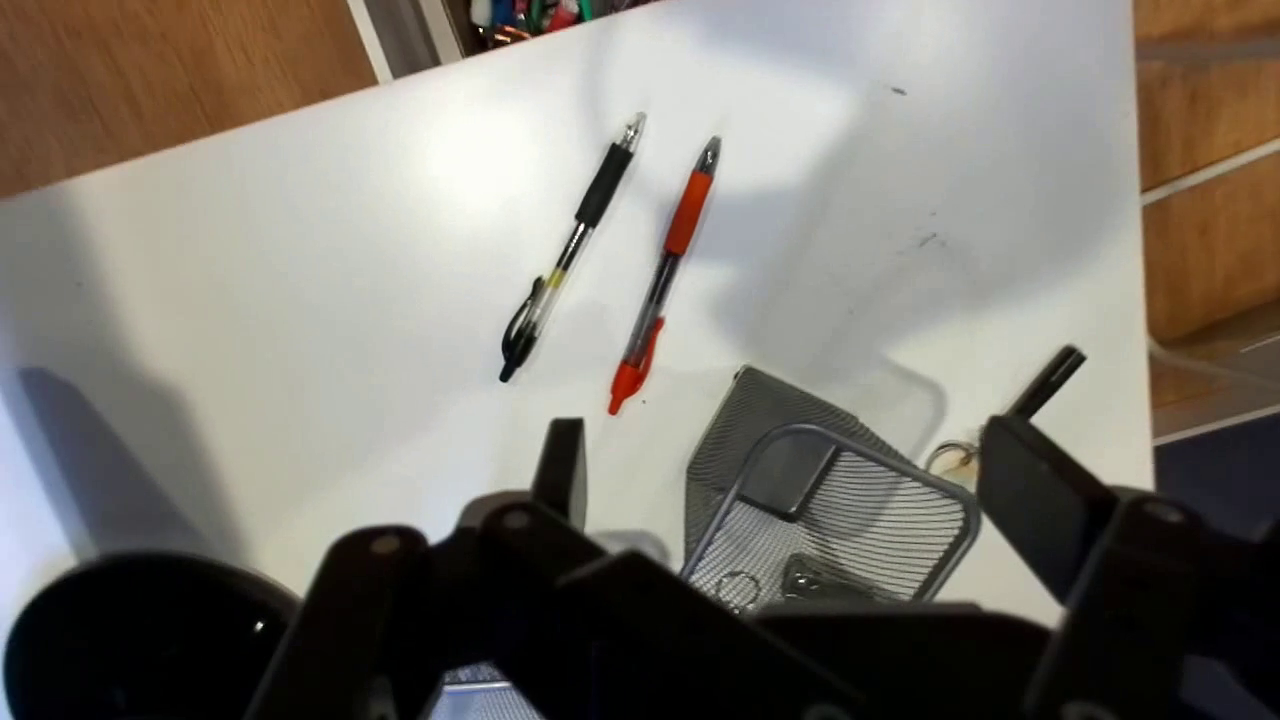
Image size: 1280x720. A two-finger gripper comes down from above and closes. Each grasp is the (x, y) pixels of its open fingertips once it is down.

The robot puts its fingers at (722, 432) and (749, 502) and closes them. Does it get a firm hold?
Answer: Yes

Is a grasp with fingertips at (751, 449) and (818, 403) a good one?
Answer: No

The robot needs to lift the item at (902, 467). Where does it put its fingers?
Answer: [[769, 405], [786, 452]]

